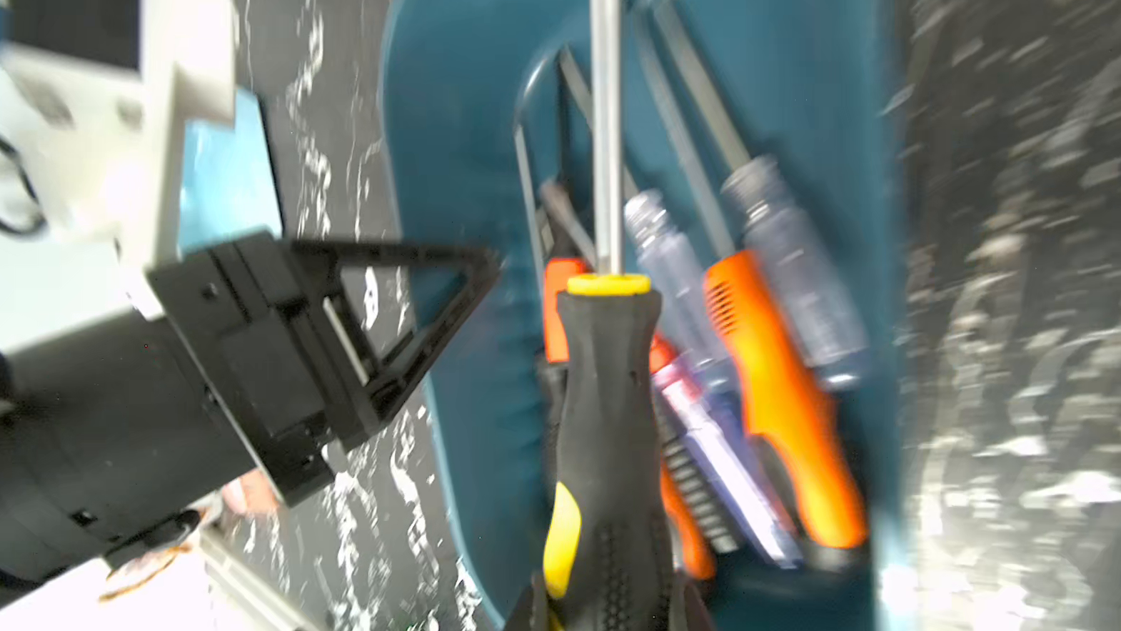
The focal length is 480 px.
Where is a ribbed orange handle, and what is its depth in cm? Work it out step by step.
Position in the image: (786, 408)
Opposite edges: (745, 427), (818, 388)
Apparent size = √((818 - 745)² + (427 - 388)²) = 83 px
Physical size ≈ 2.7 cm
Distance from the camera = focal length × physical size / apparent size = 480 × 2.7 / 83 = 15.6 cm
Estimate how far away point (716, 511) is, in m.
0.18
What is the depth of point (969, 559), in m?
0.16
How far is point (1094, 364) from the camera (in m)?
0.14
